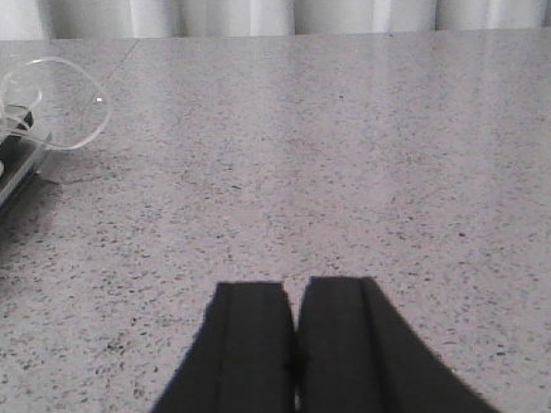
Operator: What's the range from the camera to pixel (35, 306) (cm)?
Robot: about 26.7 centimeters
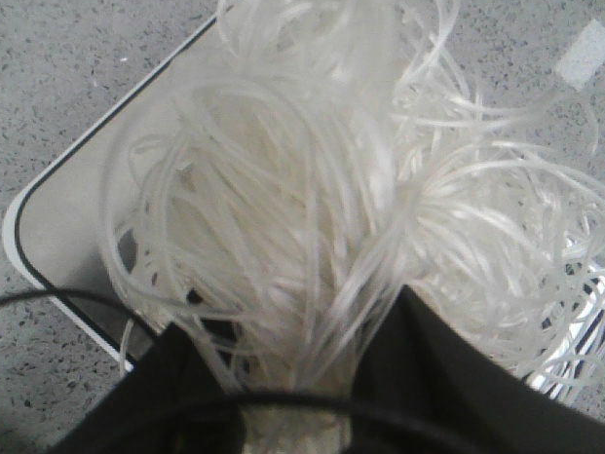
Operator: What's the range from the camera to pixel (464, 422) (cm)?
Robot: about 6.9 centimeters
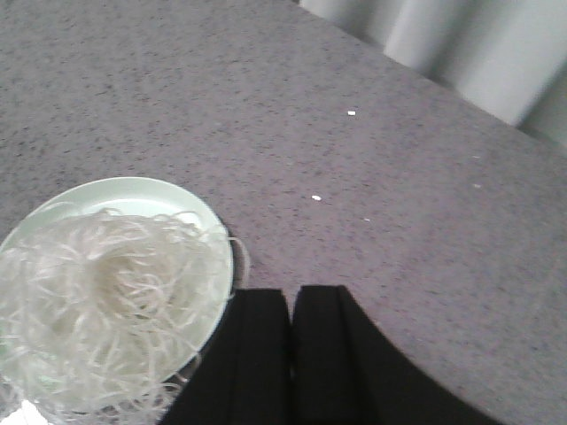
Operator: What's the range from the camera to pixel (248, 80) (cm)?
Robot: about 48.1 centimeters
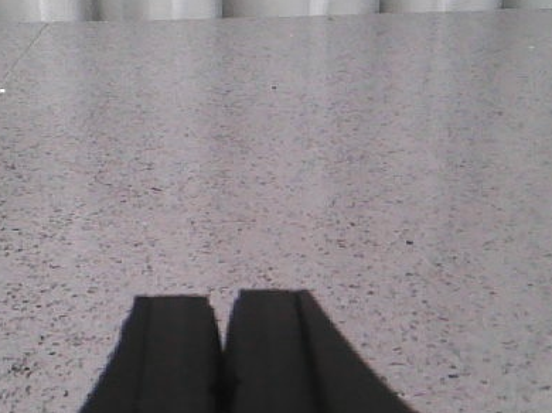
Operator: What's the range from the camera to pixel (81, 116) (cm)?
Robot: about 43.8 centimeters
